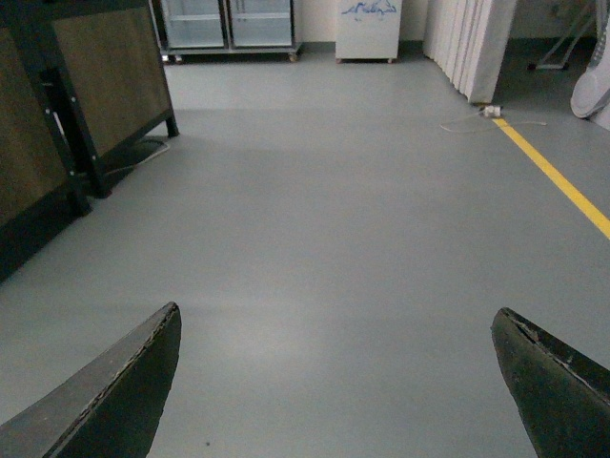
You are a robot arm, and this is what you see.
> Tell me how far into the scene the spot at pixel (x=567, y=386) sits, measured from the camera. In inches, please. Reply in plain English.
The distance from the camera to the spot at pixel (x=567, y=386) is 2.9 inches.
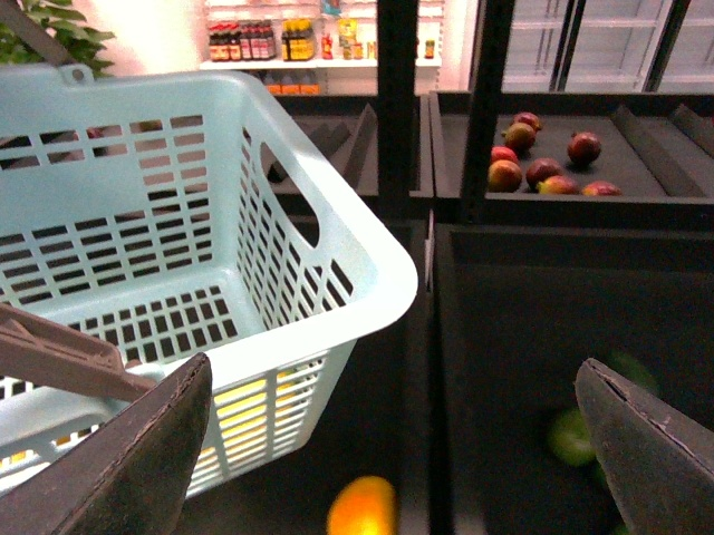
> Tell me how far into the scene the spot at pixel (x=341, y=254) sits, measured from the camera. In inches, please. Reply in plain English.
The distance from the camera to the spot at pixel (x=341, y=254) is 9.6 inches.
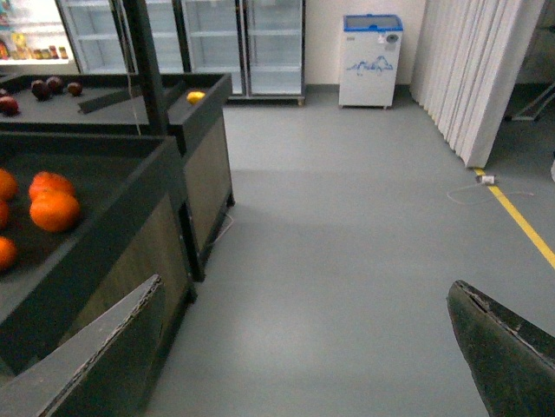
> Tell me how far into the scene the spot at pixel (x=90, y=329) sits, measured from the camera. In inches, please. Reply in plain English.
The distance from the camera to the spot at pixel (x=90, y=329) is 3.0 inches.
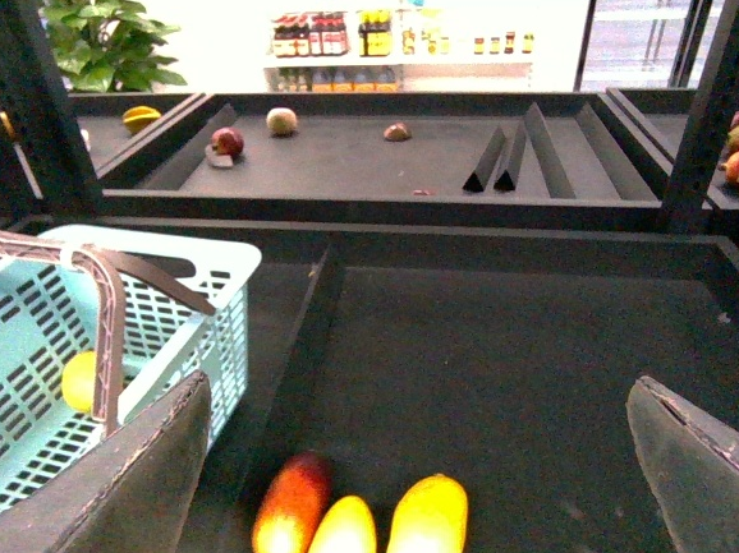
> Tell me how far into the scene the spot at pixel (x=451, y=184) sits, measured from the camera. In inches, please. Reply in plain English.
The distance from the camera to the spot at pixel (x=451, y=184) is 45.1 inches.
